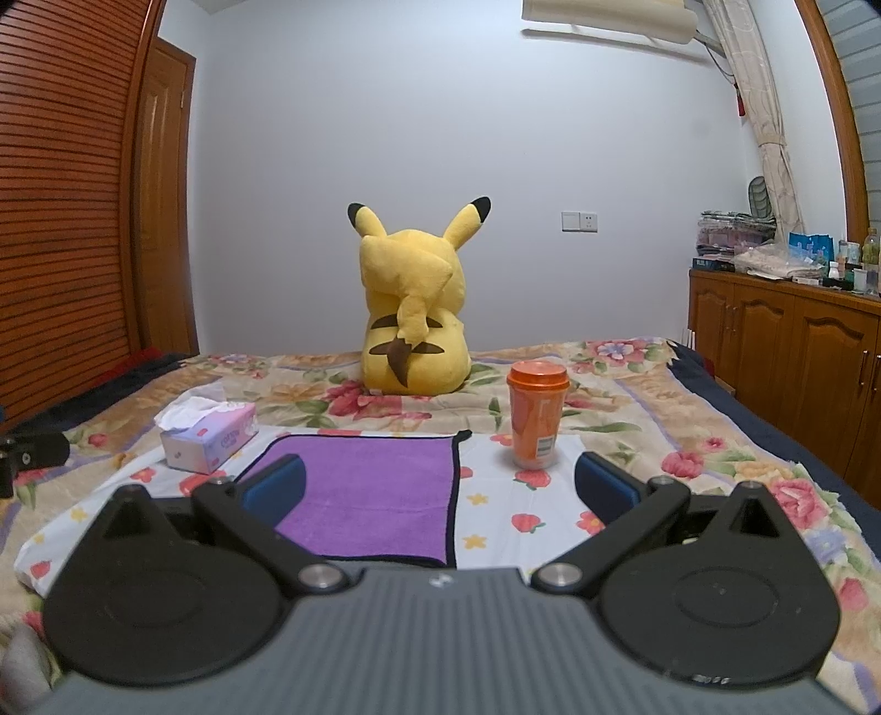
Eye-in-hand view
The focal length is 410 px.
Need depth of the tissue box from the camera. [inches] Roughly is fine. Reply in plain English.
I'd estimate 19 in.
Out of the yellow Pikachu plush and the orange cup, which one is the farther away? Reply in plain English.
Farther: the yellow Pikachu plush
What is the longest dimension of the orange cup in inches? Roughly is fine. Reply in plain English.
Looks like 6 in.
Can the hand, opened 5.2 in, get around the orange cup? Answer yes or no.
Yes
